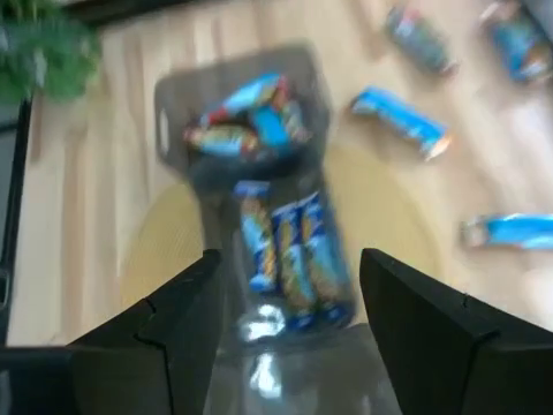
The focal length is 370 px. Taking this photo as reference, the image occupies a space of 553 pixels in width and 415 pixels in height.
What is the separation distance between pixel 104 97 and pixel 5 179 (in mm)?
185

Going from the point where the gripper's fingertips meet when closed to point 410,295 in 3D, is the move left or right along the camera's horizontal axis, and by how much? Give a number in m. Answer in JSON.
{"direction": "right", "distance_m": 0.021}

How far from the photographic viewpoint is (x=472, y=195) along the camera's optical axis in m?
0.43

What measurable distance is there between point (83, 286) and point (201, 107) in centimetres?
27.1

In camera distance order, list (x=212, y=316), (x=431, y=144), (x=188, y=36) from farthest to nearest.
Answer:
(x=188, y=36)
(x=431, y=144)
(x=212, y=316)

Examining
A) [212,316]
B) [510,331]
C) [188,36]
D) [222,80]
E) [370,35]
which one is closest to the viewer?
[510,331]

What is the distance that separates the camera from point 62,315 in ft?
1.44

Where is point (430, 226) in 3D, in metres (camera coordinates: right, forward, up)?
(0.172, 0.425, -0.021)

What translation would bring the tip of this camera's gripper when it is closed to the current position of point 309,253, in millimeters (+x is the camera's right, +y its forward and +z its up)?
(27, 288, -30)

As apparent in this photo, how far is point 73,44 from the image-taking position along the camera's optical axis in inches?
20.02

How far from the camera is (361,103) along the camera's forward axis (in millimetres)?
473

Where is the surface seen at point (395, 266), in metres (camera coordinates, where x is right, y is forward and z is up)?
(0.029, 0.094, -0.015)

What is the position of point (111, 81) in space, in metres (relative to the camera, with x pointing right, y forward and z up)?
(-0.258, 0.573, 0.197)

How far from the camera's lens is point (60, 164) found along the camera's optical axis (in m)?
0.52

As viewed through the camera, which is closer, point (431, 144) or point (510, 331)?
point (510, 331)

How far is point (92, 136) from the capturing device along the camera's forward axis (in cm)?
53.6

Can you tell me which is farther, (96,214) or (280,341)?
(96,214)

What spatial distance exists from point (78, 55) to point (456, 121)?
20.06 inches

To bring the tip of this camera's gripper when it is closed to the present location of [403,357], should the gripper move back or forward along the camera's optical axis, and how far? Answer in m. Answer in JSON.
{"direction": "back", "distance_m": 0.025}

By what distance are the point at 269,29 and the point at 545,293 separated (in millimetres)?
494

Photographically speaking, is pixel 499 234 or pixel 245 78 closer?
pixel 499 234

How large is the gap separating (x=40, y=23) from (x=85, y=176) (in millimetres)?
220

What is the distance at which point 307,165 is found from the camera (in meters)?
0.45

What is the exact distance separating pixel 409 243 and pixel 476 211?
84 mm

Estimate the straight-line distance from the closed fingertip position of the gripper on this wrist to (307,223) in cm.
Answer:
30.3

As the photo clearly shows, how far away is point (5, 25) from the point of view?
0.49 m

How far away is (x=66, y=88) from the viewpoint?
1.600 feet
